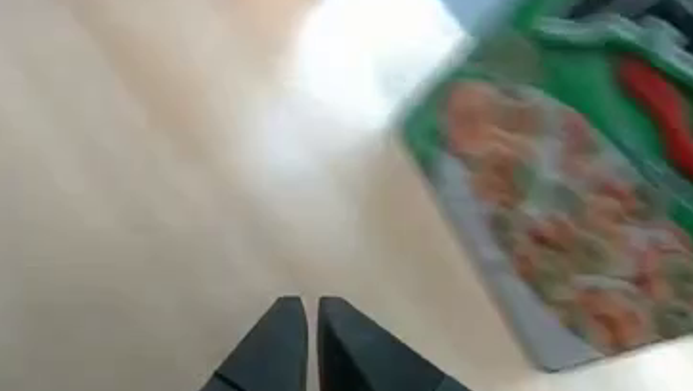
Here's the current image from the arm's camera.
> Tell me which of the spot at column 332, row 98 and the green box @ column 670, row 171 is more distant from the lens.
spot at column 332, row 98
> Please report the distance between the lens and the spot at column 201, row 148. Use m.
0.133
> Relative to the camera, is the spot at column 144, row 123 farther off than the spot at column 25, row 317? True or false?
True.
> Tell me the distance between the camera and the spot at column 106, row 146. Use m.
0.122
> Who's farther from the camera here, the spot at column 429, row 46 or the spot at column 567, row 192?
spot at column 429, row 46
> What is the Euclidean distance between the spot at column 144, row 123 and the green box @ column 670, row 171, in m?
0.100
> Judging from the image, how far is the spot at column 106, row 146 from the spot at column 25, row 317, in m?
0.039
